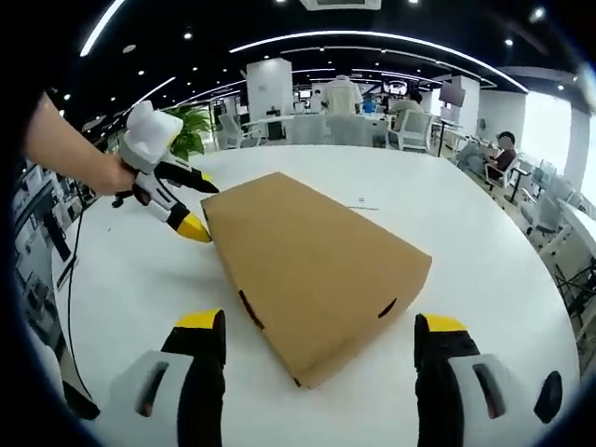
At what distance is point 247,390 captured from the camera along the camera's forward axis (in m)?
0.14

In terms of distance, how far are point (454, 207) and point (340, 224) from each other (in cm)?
40.2

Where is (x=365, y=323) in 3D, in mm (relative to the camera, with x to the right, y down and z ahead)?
(36, 65, 119)

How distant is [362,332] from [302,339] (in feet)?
0.14

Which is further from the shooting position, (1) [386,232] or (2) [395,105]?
(2) [395,105]

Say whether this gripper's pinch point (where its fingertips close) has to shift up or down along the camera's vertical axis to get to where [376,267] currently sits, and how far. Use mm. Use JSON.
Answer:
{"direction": "up", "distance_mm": 21}

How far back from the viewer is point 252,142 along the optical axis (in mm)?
2487

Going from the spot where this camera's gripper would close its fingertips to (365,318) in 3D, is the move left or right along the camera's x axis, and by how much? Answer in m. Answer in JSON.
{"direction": "right", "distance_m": 0.025}

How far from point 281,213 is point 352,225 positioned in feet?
0.28

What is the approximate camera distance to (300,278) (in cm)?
15.3

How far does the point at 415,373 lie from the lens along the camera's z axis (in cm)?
14.5

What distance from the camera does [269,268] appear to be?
0.535 feet

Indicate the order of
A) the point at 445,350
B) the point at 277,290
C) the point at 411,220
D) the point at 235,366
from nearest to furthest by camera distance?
the point at 445,350 → the point at 277,290 → the point at 235,366 → the point at 411,220

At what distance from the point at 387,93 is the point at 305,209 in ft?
10.84

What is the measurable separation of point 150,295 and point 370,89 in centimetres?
644.4

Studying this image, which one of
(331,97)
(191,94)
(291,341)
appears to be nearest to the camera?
(291,341)

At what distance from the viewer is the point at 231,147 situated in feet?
7.91

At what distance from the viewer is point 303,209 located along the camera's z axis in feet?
0.80

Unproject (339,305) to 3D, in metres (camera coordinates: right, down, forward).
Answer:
(0.019, 0.056, 0.131)

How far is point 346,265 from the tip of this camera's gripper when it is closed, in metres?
0.05

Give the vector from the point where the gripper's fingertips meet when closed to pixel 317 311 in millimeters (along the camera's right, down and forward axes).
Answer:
(-8, 3, 1)

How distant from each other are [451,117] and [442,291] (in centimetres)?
362.3

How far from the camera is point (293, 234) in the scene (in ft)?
0.66

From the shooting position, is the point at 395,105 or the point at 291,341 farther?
the point at 395,105

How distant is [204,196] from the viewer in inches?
20.50

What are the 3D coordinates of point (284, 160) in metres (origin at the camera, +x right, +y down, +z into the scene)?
(-0.110, -0.263, 0.737)
